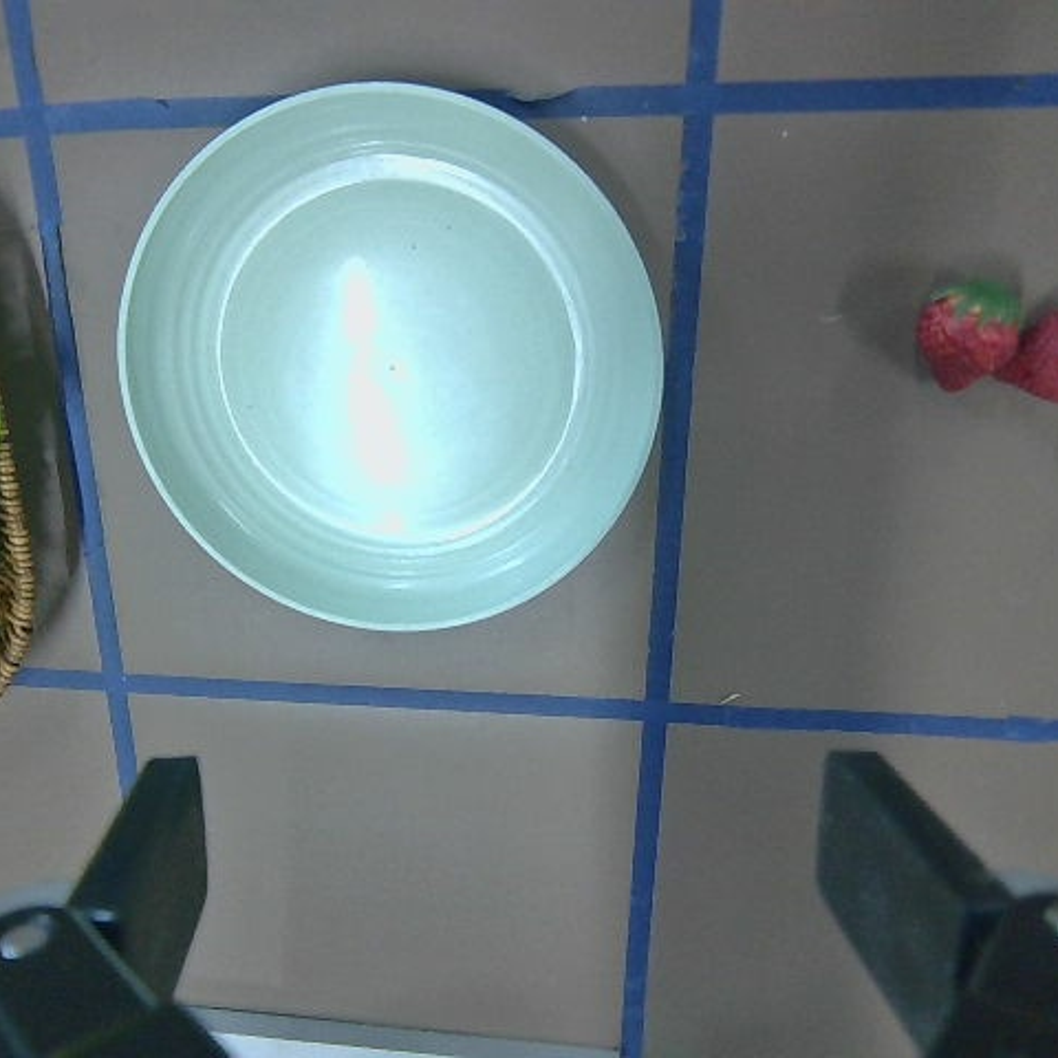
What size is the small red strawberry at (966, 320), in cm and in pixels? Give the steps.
True span ≈ 3.1 cm
Edge pixels: (950, 288), (993, 372)
Apparent span = √((993 − 950)² + (372 − 288)²) = 94 px
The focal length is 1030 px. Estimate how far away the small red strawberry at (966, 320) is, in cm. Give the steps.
Depth = focal length × true span / apparent span = 1030 × 3.1 / 94 = 34.0 cm
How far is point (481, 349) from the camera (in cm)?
37.9
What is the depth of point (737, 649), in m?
0.415
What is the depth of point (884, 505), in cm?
38.6
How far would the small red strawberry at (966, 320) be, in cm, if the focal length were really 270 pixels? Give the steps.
Depth = focal length × true span / apparent span = 270 × 3.1 / 94 = 8.9 cm
